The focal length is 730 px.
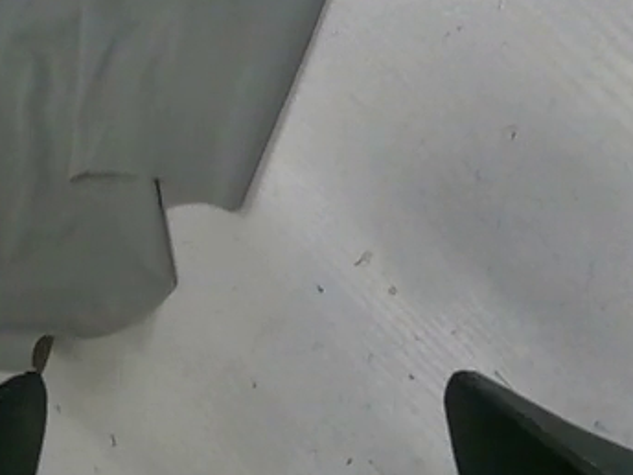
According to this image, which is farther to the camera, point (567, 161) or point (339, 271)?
point (339, 271)

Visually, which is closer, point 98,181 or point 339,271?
point 339,271

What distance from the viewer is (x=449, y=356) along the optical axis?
0.256 metres

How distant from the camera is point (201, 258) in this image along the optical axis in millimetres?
286

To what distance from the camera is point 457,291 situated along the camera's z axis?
25.3 cm

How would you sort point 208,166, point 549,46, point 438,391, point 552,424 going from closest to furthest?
1. point 552,424
2. point 549,46
3. point 438,391
4. point 208,166

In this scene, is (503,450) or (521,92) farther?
(521,92)

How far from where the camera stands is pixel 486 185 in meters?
0.246

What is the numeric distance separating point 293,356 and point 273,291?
0.085ft

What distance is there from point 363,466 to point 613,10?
0.578ft

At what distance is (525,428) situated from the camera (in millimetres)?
113

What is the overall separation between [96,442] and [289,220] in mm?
138

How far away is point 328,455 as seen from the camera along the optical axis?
27.6 centimetres

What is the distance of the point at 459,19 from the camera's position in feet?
0.799

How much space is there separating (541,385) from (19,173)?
0.231m

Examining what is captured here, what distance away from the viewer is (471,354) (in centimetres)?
25.3

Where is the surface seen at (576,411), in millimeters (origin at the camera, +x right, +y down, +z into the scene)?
(85, 57, 243)

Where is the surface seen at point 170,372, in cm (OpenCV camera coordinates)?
(-6.1, 5.6, 29.6)

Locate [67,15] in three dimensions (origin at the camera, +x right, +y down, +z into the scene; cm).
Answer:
(-10.4, -9.3, 29.6)

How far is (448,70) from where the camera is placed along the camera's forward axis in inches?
9.71

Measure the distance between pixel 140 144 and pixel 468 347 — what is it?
5.87 inches

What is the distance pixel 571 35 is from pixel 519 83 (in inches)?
0.80

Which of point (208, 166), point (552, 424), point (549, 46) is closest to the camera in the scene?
point (552, 424)
